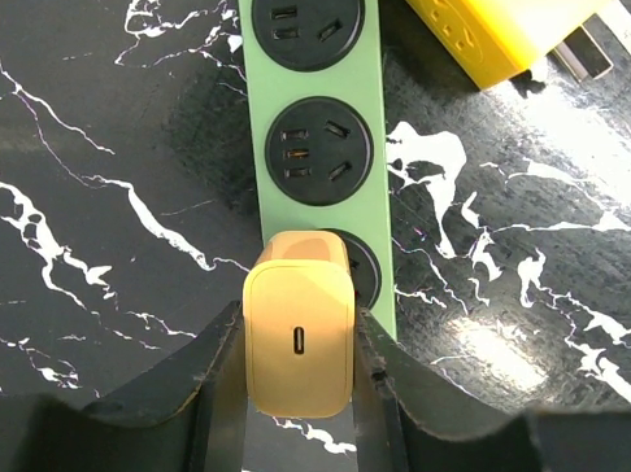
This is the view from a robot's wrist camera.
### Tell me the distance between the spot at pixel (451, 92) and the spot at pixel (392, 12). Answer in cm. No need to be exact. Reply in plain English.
A straight line from the spot at pixel (451, 92) to the spot at pixel (392, 12) would be 4 centimeters long.

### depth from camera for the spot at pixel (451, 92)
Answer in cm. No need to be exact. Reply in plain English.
The camera is separated from the spot at pixel (451, 92) by 19 centimeters.

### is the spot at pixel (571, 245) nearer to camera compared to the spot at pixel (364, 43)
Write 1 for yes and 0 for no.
0

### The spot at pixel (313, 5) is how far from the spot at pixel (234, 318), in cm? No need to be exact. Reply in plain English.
In the real scene, the spot at pixel (234, 318) and the spot at pixel (313, 5) are separated by 10 centimeters, point to point.

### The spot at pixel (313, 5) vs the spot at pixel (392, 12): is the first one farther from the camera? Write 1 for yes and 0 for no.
0

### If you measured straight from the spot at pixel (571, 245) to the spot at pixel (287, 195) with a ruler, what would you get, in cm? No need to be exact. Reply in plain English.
The spot at pixel (571, 245) and the spot at pixel (287, 195) are 11 centimeters apart.

